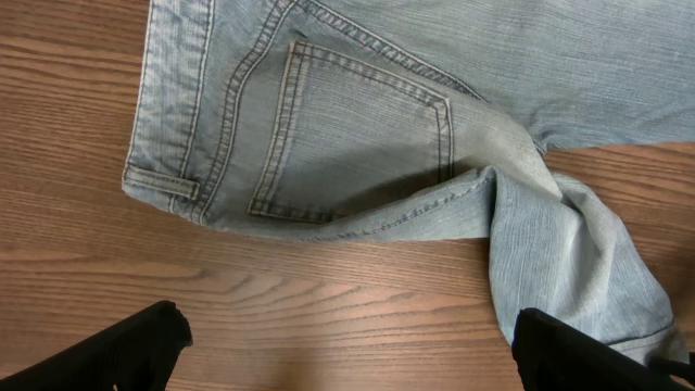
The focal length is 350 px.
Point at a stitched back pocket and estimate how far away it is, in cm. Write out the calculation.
Position in the image: (363, 142)
Edges: (274, 127), (450, 172)
Apparent size = √((450 − 274)² + (172 − 127)²) = 182 px
True size ≈ 14.0 cm
Depth = focal length × true size ÷ apparent size = 350 × 14.0 ÷ 182 = 26.9 cm
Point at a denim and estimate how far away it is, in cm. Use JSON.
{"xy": [351, 120], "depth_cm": 26.5}
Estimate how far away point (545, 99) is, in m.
0.267
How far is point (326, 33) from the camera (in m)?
0.247
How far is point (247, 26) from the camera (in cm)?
24.4
